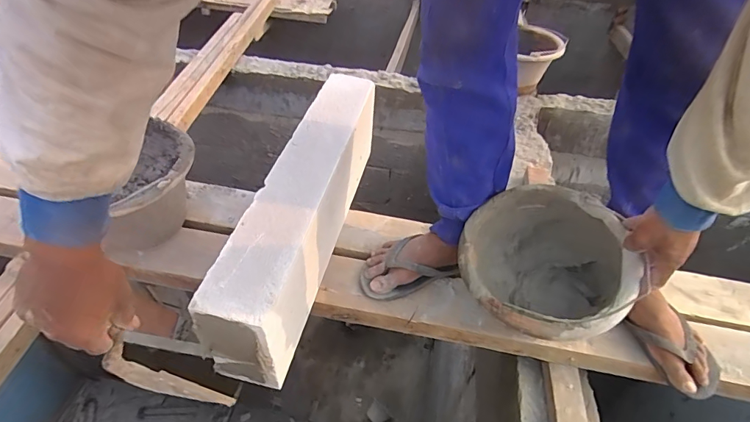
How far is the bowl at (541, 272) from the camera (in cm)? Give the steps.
Edges: (458, 262), (645, 262)
True size ≈ 29.9 cm
Size in pixels = 645 − 458 = 187 px
Focal length ≈ 420 px
Depth = focal length × true size ÷ size in pixels = 420 × 29.9 ÷ 187 = 67.2 cm
